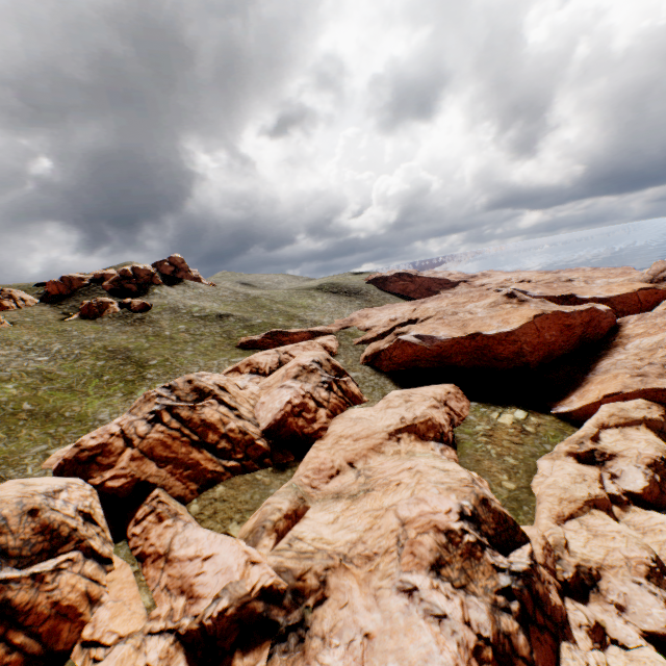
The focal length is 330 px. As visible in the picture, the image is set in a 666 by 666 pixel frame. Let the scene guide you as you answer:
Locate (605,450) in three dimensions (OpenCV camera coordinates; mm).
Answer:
(25397, 10926, 31078)

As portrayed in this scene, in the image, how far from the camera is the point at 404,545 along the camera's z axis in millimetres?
19734

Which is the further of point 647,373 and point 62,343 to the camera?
point 62,343

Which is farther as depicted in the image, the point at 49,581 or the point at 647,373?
the point at 647,373

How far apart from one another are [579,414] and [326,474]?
3067cm

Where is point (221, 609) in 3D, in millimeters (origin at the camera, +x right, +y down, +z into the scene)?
(-6141, 15168, 18281)

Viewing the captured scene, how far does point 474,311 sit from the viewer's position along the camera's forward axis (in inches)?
2371

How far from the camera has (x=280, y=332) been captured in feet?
195

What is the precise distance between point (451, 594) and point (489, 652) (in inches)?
96.8

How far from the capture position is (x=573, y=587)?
2109 centimetres

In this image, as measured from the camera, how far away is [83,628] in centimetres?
1888

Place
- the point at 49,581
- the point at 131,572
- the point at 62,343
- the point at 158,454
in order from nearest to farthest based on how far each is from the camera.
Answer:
1. the point at 49,581
2. the point at 131,572
3. the point at 158,454
4. the point at 62,343

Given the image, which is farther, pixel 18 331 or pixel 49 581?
pixel 18 331

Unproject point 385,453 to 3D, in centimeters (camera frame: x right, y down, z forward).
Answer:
(506, 1157, 3206)

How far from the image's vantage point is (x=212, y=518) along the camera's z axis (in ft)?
86.3

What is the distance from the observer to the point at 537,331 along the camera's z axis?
48312 mm

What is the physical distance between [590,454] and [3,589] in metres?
43.1

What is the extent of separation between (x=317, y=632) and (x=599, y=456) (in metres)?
29.0

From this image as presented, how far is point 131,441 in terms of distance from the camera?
2880 cm

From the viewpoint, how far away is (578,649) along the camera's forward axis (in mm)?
17938

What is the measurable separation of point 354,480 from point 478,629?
44.8 ft

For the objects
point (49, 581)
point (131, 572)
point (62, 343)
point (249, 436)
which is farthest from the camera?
point (62, 343)

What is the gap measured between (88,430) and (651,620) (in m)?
47.3
